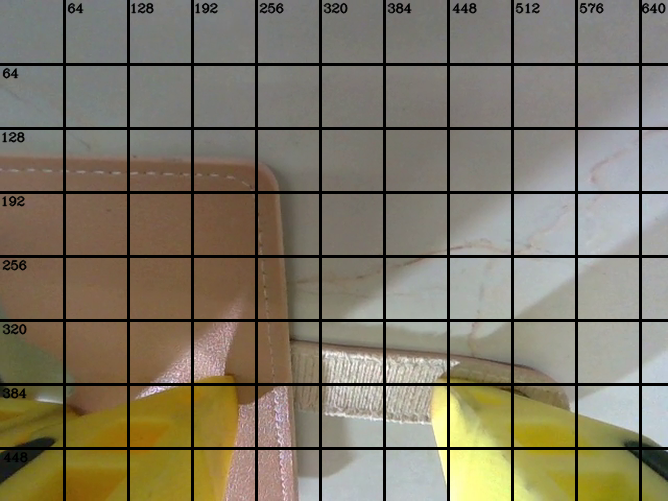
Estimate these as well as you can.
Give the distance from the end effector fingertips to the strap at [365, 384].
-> 0.7 centimetres
